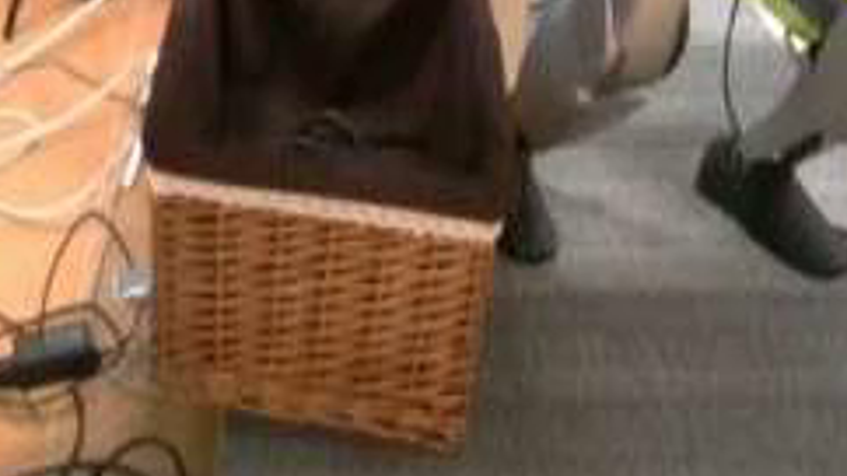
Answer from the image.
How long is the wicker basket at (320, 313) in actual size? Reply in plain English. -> Best guess, 28.4 centimetres.
